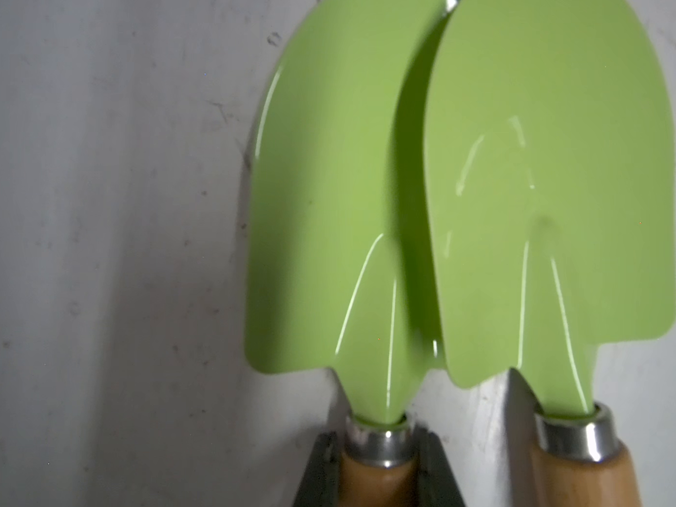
how far away is pixel <105, 35> from the camera in this shot
Measure in millimeters.
Answer: 101mm
how far away is pixel <358, 248> from the camera in this shot
Measure in millimeters.
Answer: 83mm
how far away is pixel <402, 138> from the camera in this shot
Measure in millimeters.
Answer: 81mm
how far away is pixel <251, 293> from the camera in this shot
Measure in millimeters.
Answer: 92mm
how far away is pixel <71, 171> from the camera in this shot
Measure in millimeters.
Answer: 105mm
how far away is pixel <258, 277> from the camera in this shot
Measure in millimeters.
Answer: 90mm
Checking: how far is pixel <275, 2> from my camera right now, in millimeters?
Answer: 93mm
